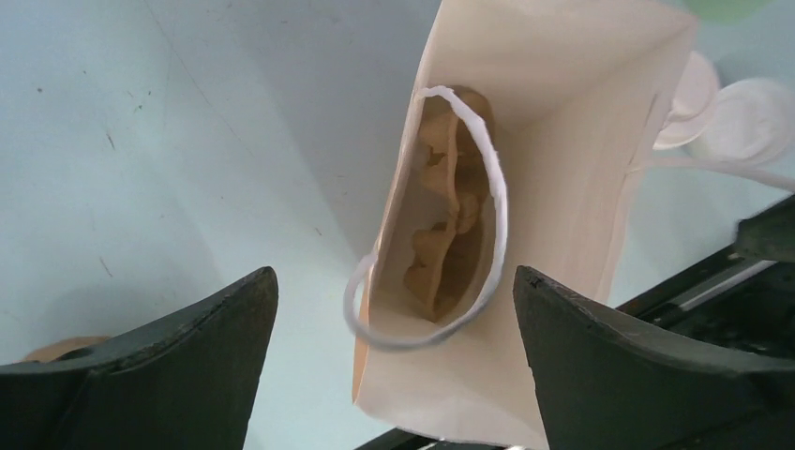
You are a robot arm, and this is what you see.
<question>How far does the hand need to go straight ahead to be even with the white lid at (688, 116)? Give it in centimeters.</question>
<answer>20.3 cm</answer>
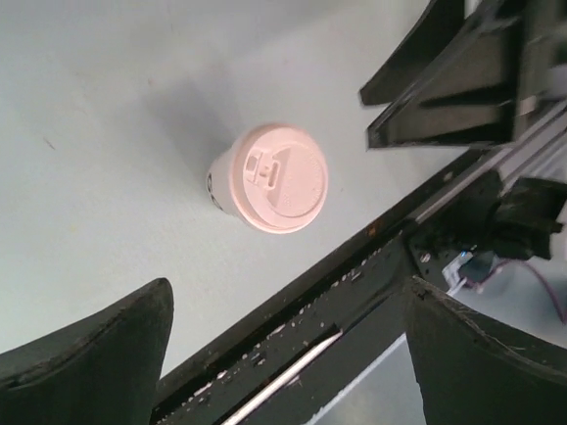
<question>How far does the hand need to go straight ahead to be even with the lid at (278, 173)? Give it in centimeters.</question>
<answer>16.7 cm</answer>
